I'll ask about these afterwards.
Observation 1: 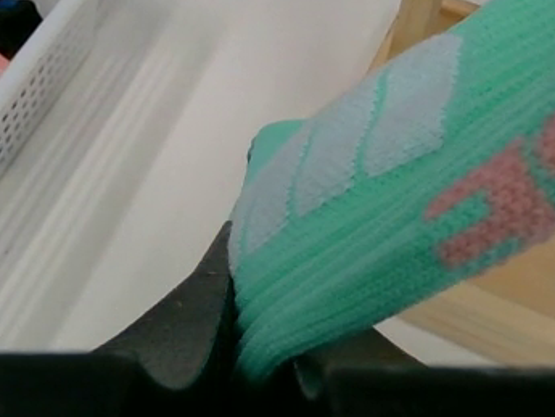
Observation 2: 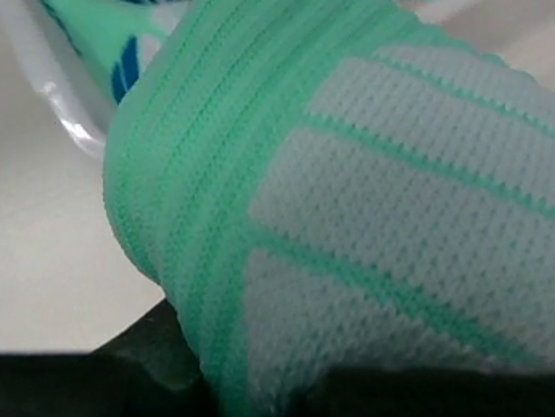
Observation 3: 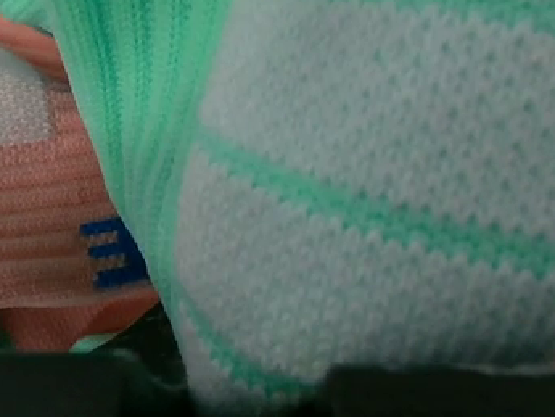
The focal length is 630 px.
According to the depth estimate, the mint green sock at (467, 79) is 5.6cm from the camera.
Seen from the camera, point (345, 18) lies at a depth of 5.9cm.
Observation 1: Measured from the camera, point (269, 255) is 9.7cm away.
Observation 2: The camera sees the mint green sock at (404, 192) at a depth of 6.1cm.
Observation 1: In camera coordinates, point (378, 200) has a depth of 8.2cm.
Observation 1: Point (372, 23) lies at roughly 52.0cm from the camera.
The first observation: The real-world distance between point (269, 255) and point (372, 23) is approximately 46.1cm.
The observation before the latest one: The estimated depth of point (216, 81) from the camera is 6.9cm.
